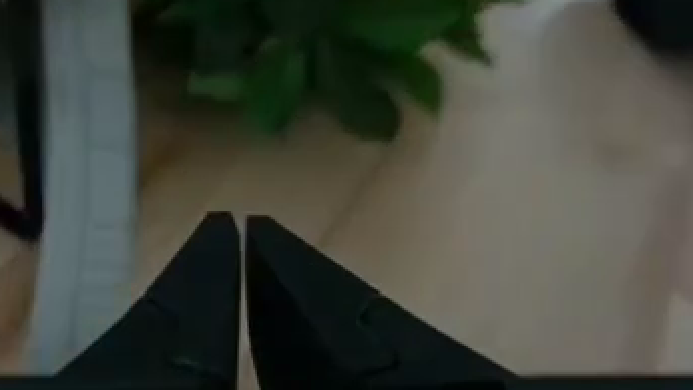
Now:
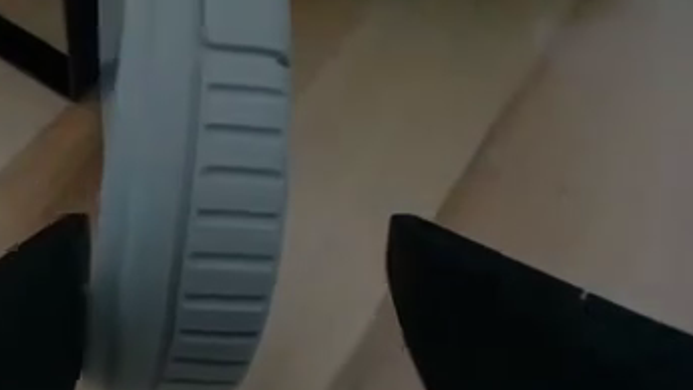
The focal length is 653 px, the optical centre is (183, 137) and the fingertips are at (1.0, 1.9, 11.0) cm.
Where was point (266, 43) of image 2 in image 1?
[120, 223]
